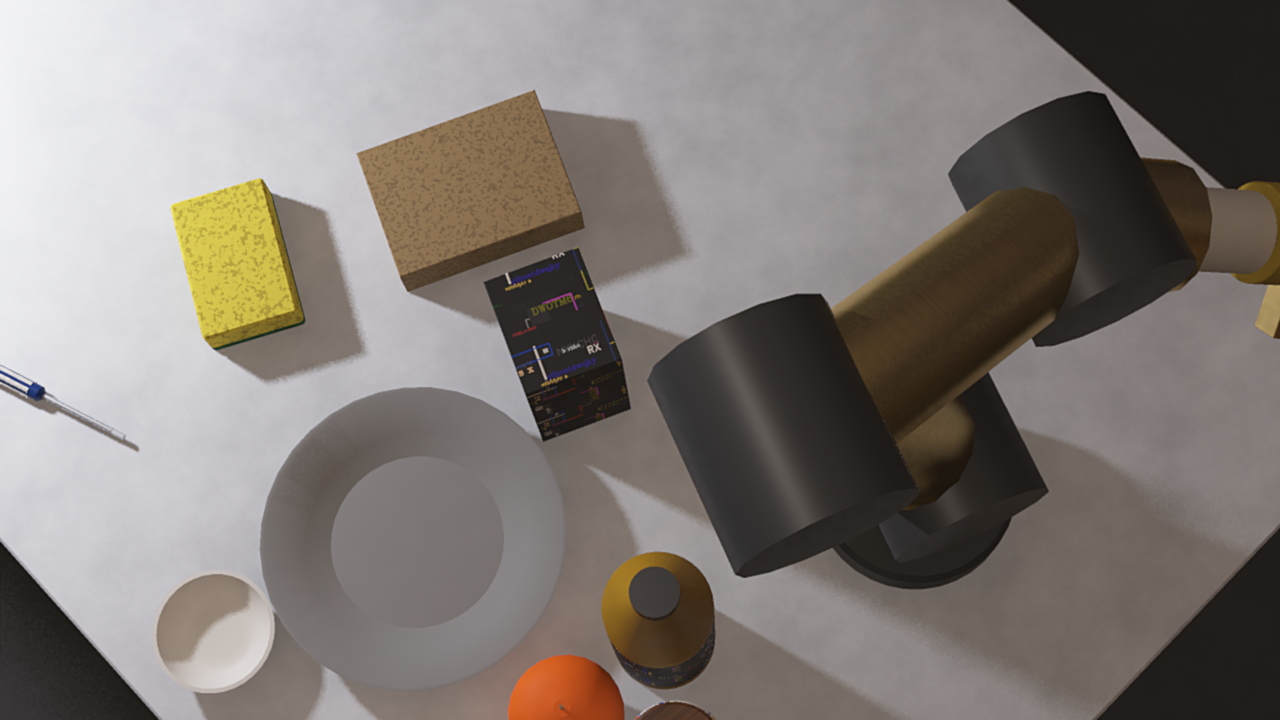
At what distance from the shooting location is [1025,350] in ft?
4.50

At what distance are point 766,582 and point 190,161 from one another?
520 millimetres

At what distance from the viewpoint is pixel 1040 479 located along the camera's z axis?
117.6 cm

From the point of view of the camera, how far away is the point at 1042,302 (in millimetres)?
1073

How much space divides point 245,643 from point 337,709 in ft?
0.26

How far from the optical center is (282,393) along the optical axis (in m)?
1.39

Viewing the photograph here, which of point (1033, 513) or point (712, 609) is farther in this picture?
point (1033, 513)

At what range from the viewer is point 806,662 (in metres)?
1.32

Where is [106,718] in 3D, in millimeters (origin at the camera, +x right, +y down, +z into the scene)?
(-539, 362, 1983)

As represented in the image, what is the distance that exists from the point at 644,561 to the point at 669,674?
3.62 inches

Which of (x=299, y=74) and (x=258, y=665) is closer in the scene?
(x=258, y=665)

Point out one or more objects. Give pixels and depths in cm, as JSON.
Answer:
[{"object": "bowl", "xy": [213, 631], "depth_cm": 133.7}, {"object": "bottle", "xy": [660, 619], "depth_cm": 114.6}]

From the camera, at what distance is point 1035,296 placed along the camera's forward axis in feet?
3.50

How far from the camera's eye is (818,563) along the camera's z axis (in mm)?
1337

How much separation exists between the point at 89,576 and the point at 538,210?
0.40 metres

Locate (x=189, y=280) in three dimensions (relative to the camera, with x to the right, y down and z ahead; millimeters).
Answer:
(-317, -56, 1382)

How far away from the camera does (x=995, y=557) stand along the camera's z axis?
52.47 inches

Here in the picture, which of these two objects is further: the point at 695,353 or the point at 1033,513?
the point at 1033,513
